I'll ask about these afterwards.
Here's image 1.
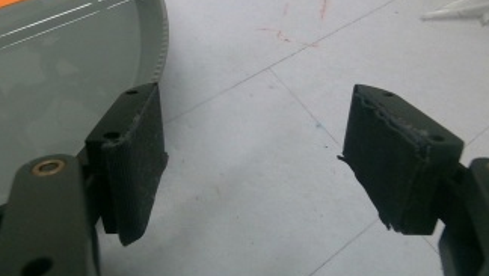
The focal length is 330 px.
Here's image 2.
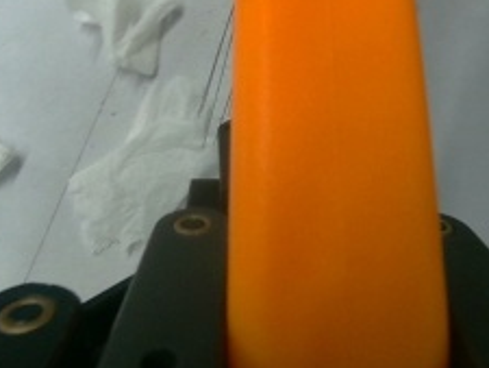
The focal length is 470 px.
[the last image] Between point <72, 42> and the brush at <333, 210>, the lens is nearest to the brush at <333, 210>.
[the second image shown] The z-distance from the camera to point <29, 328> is 2.5 inches.
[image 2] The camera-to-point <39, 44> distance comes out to 7.7 inches.
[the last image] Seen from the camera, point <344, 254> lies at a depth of 2.4 inches.
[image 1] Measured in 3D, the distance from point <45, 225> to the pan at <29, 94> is 5.3 inches.
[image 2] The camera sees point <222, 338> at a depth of 2.4 inches.
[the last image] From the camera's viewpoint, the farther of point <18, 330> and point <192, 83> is point <192, 83>.
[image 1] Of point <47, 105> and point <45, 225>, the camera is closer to point <45, 225>.
